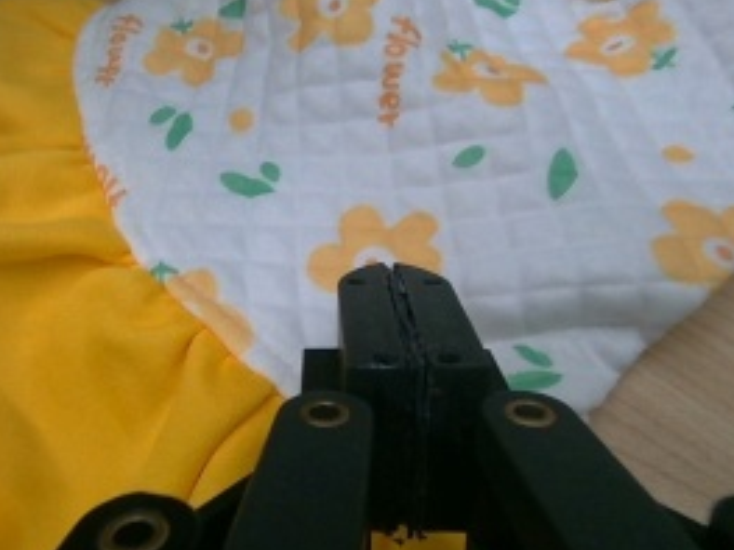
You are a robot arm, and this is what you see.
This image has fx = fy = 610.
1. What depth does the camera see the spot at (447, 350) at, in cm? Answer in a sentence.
Relative to the camera, the spot at (447, 350) sits at a depth of 8.1 centimeters.
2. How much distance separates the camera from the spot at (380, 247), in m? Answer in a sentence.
Along the camera's viewing axis, the spot at (380, 247) is 0.136 meters out.
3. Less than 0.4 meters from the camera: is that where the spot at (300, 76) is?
Yes.
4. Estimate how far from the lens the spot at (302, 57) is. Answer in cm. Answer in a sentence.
The spot at (302, 57) lies at roughly 16.2 centimeters from the camera.
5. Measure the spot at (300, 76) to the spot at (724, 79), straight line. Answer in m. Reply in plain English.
Straight-line distance, the spot at (300, 76) to the spot at (724, 79): 0.107 meters.
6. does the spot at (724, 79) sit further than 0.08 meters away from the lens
Yes.
